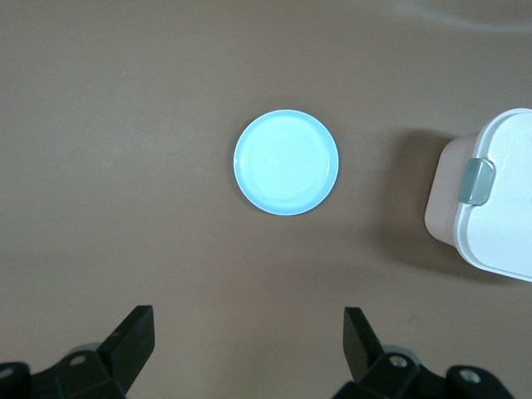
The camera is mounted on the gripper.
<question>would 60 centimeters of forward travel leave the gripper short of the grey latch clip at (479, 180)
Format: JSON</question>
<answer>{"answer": false}</answer>
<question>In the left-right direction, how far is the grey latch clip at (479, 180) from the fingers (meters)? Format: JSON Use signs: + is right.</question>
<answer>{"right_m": 0.305}</answer>
